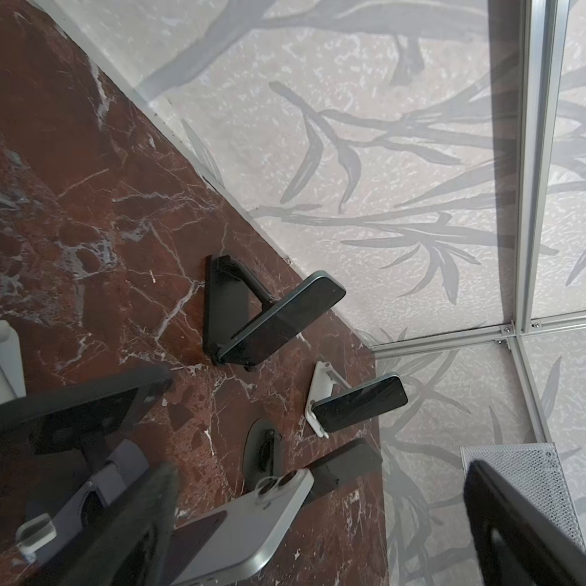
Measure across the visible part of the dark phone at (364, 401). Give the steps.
Real size ≈ 14.3 cm
Opposite edges: (318, 420), (402, 387)
Size in pixels = sqrt((402 - 318)^2 + (420 - 387)^2) = 90 px
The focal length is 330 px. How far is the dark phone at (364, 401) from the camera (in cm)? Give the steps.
Distance from the camera = focal length * real size / size in pixels = 330 * 14.3 / 90 = 52.4 cm
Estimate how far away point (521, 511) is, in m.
0.07
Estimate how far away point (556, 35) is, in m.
0.29
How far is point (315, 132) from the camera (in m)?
0.42
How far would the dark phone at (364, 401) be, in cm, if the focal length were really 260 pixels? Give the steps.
Distance from the camera = focal length * real size / size in pixels = 260 * 14.3 / 90 = 41.3 cm
